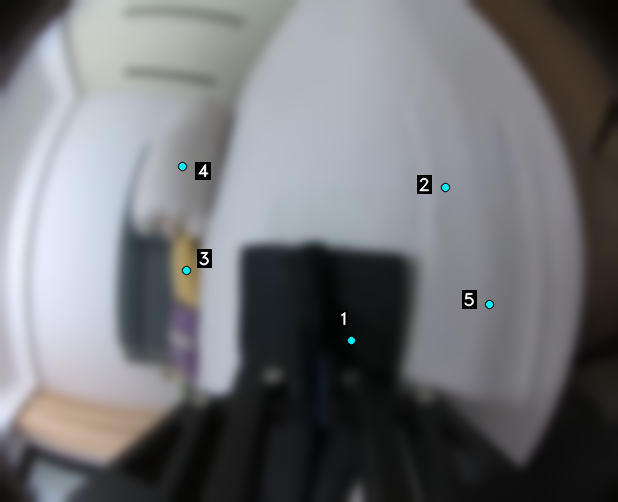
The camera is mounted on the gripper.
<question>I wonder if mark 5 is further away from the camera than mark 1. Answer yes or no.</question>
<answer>no</answer>
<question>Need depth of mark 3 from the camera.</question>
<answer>119.0 centimetres</answer>
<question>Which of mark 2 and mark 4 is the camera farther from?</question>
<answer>mark 4</answer>
